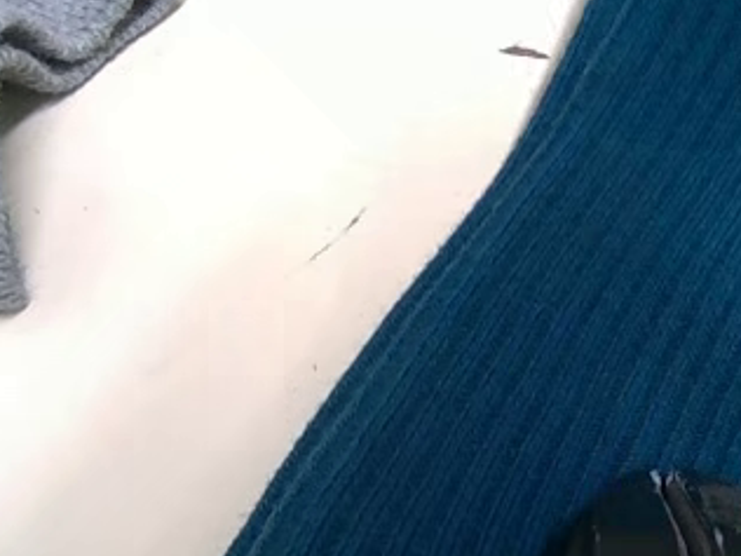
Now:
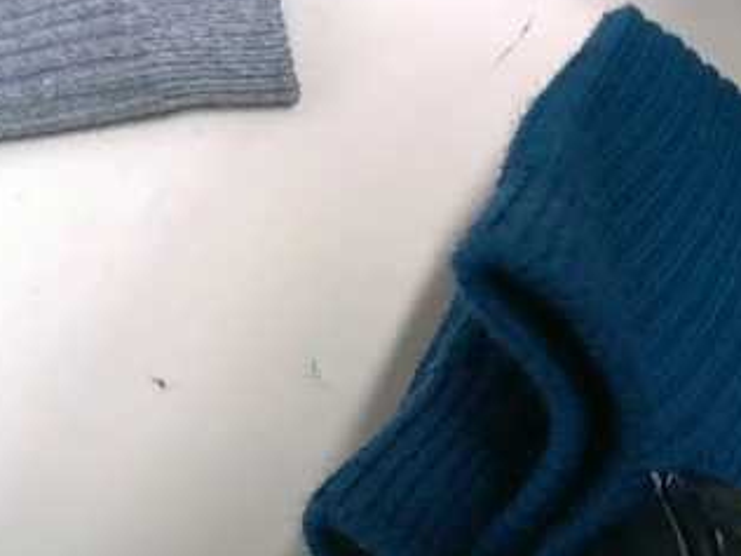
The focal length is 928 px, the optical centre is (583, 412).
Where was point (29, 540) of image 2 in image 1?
out of view
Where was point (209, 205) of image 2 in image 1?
out of view
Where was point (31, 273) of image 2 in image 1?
out of view
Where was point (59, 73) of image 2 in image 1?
out of view
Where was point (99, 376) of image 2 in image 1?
out of view
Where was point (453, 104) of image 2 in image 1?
[237, 318]
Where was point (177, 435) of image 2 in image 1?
out of view
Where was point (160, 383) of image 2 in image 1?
out of view
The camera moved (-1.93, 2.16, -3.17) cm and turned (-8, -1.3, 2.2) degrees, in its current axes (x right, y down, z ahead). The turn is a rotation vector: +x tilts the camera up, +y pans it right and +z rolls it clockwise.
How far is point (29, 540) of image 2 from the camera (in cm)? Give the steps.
Match in image 1: out of view, so can't triangulate
Depth: about 10.0 cm
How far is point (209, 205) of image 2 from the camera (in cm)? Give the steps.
Match in image 1: out of view, so can't triangulate
Depth: about 12.3 cm
